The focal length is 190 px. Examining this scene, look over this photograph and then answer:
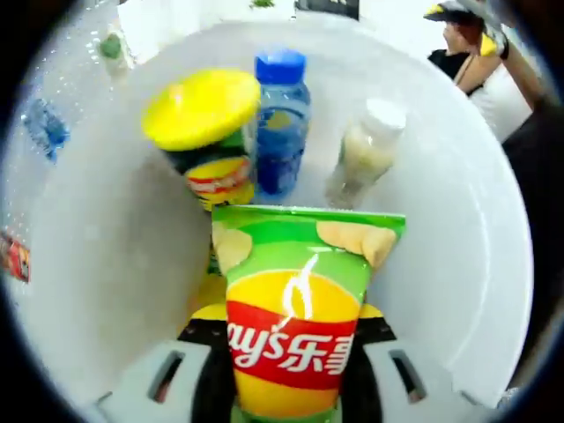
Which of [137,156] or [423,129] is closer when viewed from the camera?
[137,156]

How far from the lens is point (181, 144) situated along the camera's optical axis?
68mm

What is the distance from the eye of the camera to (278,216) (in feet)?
0.285

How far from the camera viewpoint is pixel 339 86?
0.181 metres

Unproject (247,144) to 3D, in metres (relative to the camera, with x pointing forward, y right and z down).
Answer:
(0.097, -0.023, -0.038)

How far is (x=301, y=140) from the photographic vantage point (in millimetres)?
179

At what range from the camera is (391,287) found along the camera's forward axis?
223 mm

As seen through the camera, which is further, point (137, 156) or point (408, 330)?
point (408, 330)

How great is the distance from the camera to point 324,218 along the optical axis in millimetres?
82

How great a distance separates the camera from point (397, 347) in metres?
0.048

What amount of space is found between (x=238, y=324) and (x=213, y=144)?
3.08 inches

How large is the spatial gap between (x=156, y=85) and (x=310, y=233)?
0.169 metres

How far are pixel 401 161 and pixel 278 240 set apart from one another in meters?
0.227

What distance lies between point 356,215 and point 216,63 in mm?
220

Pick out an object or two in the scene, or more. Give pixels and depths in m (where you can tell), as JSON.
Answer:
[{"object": "white cap", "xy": [386, 115], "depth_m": 0.128}, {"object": "blue bottle", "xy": [280, 123], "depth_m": 0.145}, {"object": "yellow lid", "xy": [204, 131], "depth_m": 0.069}, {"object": "white basket", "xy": [458, 220]}]

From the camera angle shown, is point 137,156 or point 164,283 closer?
point 137,156

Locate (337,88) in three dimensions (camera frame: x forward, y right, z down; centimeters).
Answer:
(18.4, 6.0, -15.3)

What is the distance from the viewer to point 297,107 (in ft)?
0.446
